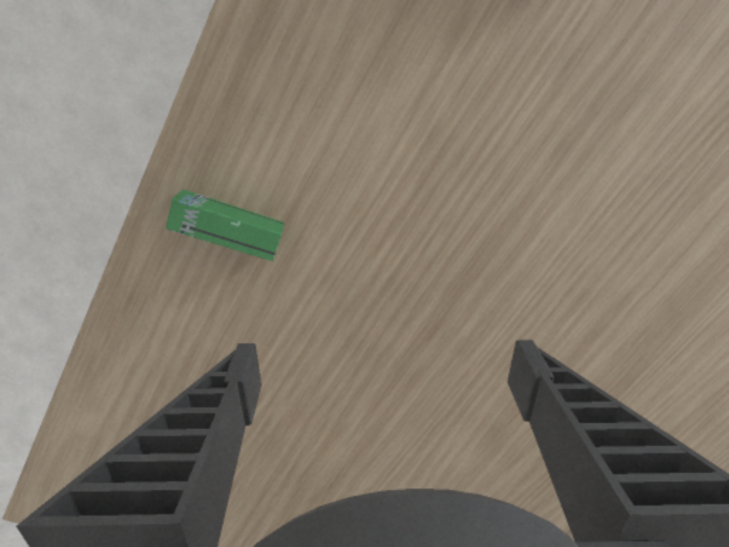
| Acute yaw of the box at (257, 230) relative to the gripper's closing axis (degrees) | 21 |
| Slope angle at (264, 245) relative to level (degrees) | 0 |
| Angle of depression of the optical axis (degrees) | 65 |
